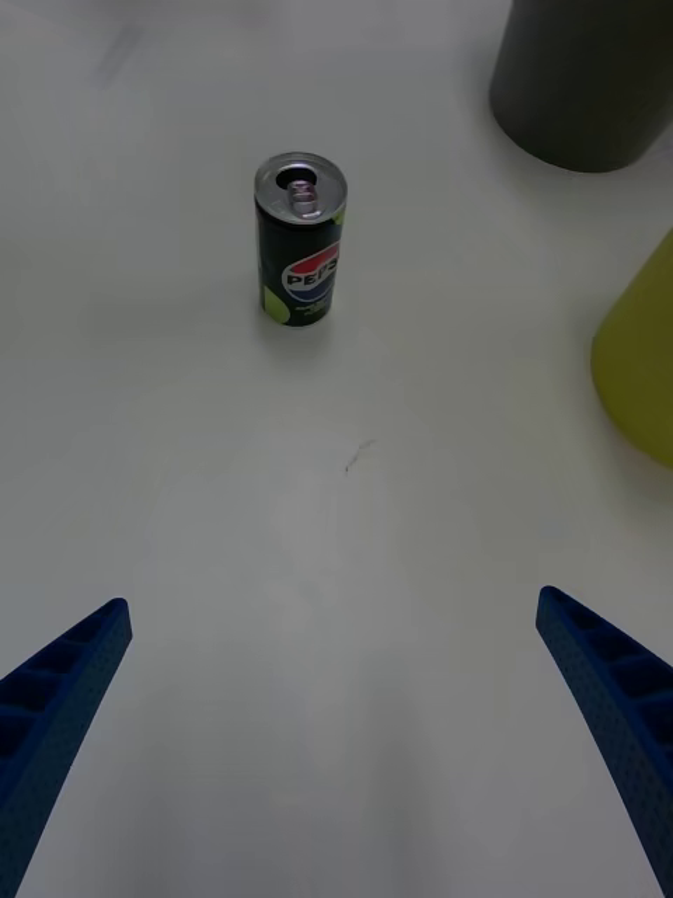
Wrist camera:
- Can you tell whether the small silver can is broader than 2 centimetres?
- yep
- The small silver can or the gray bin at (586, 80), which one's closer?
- the small silver can
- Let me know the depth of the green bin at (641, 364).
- Around 34.1 centimetres.
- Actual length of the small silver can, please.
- About 10.9 centimetres, I think.
